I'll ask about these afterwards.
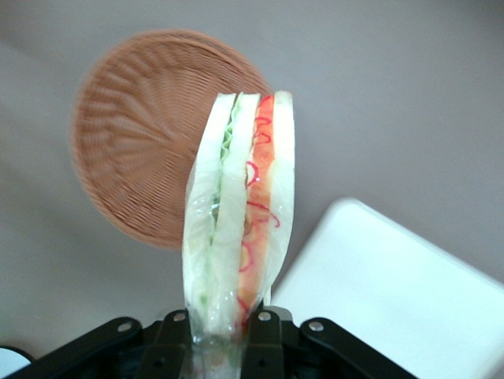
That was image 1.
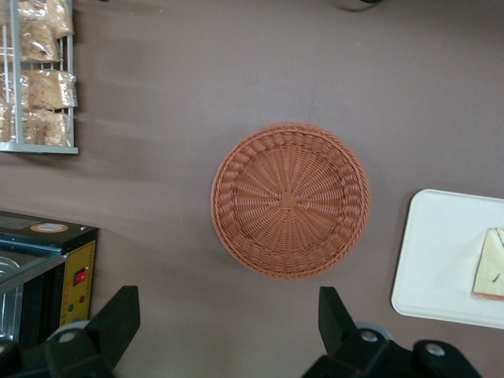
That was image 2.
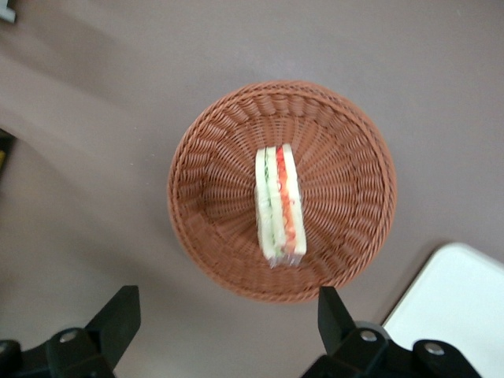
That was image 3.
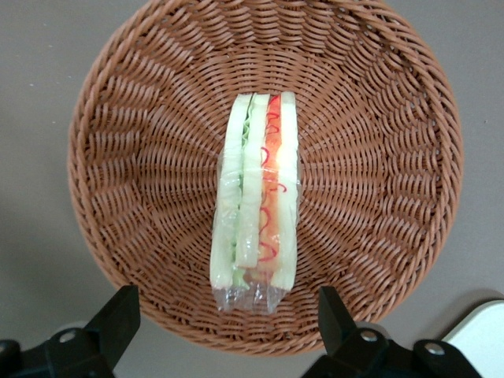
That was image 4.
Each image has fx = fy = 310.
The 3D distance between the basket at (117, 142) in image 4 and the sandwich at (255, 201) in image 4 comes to 14 cm.
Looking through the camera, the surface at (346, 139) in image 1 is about 45 cm away.
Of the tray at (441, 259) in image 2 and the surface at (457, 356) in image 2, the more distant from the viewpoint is the tray at (441, 259) in image 2.
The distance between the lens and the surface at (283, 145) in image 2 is 59 cm.
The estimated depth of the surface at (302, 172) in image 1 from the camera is 46 cm.
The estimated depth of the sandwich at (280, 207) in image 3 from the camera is 35 cm.
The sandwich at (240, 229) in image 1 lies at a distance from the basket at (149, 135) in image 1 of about 37 cm.
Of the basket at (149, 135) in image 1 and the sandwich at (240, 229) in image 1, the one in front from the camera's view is the sandwich.
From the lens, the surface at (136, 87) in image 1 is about 43 cm away.
